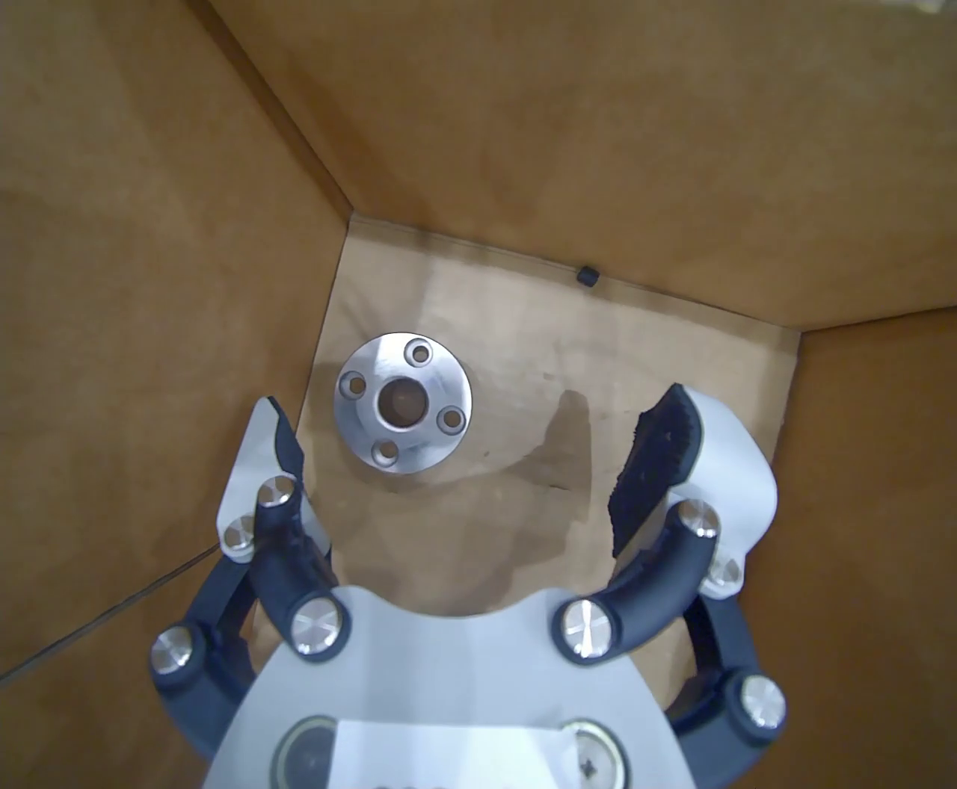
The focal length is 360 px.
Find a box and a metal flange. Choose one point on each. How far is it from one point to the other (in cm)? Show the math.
Box: at (597, 149), depth: about 8.7 cm
Metal flange: at (433, 373), depth: about 15.6 cm
Difference across the image: about 7.2 cm
Depth difference = 15.6 - 8.7 = 6.9 cm
Total distance = sqrt(difference across the image^2 + depth difference^2) = sqrt(7.2^2 + 6.9^2) = 10.0 cm
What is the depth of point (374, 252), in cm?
16.2
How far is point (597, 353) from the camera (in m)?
0.16
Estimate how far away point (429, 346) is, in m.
0.15
